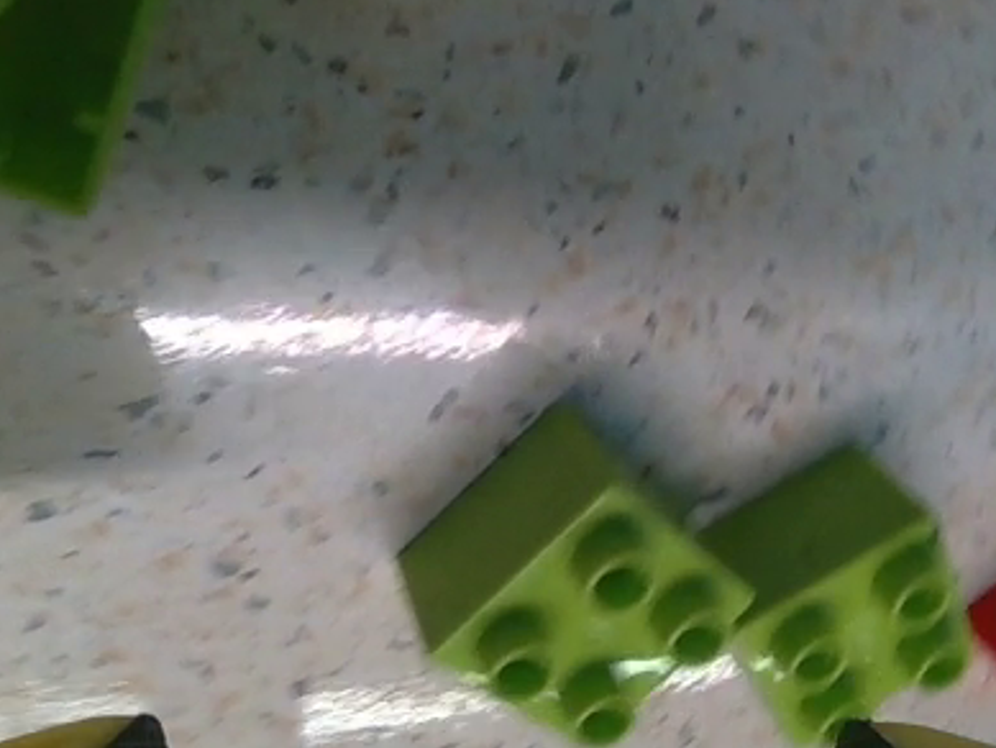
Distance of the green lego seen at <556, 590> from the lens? Approximately 4.6 in
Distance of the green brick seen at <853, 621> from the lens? Approximately 5.4 in
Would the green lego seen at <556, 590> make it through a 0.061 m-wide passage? Yes
